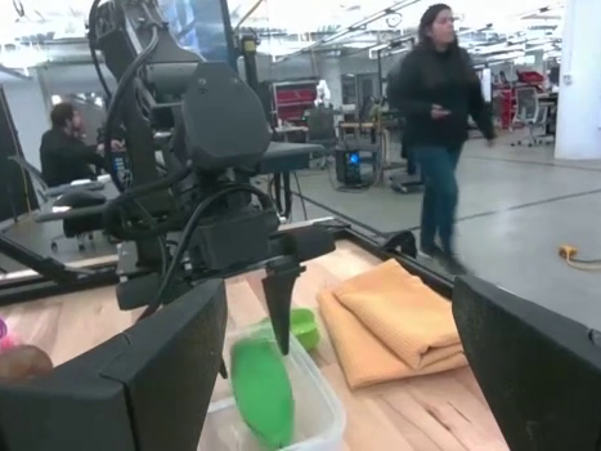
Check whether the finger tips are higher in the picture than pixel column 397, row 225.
No.
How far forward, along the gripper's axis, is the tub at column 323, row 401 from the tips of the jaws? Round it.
That'd be 6 in.
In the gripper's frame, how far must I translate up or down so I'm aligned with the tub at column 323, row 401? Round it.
Shift 7 in down.
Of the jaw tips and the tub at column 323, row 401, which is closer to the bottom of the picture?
The tub at column 323, row 401 is closer to the bottom edge than the jaw tips.
